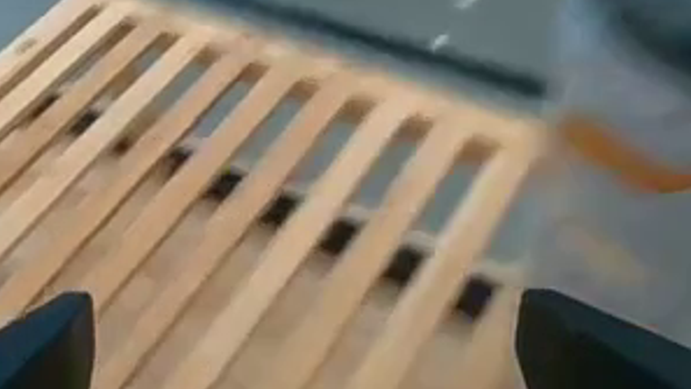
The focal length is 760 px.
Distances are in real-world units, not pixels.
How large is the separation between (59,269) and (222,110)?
10.6 centimetres

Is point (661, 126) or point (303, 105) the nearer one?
point (661, 126)

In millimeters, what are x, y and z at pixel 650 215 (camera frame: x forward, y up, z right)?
(125, -3, 47)

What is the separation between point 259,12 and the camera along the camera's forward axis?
204.8 centimetres

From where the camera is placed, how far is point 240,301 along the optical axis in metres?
0.269

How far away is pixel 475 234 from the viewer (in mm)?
284

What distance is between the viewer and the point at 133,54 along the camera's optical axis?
36.0 centimetres

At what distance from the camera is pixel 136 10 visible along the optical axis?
382mm

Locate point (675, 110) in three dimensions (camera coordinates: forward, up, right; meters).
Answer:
(0.111, 0.012, 0.045)

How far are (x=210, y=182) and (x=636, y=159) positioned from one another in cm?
21.3

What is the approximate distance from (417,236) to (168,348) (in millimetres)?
102

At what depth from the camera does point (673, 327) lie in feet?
0.469

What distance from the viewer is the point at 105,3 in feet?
1.269

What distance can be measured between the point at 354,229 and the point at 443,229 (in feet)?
0.132

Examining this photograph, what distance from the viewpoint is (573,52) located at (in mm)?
124

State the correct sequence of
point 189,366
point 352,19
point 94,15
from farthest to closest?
point 352,19, point 94,15, point 189,366

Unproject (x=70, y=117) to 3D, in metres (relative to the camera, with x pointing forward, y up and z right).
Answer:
(0.334, 0.035, -0.127)

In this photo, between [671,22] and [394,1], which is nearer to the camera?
[671,22]

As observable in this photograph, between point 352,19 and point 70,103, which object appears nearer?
point 70,103

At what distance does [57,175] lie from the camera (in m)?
0.312

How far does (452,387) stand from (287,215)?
4.02 inches

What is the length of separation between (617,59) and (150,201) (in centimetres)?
22.1

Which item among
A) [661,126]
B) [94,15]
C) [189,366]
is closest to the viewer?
[661,126]
